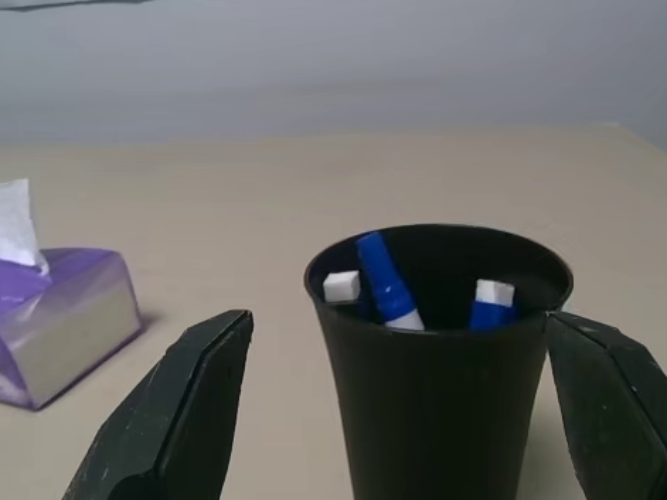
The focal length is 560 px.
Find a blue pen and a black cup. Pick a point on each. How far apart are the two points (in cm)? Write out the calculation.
Blue pen: pixel (493, 308), depth ~ 20.2 cm
Black cup: pixel (436, 401), depth ~ 16.1 cm
Offset in the image plane ~ 3.7 cm
Depth offset = 20.2 - 16.1 = 4.1 cm
Straight-line distance = sqrt(offset in the image plane**2 + depth offset**2) = sqrt(3.7**2 + 4.1**2) = 5.5 cm
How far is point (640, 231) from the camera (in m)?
0.516
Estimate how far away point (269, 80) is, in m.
1.412
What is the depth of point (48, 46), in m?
1.434
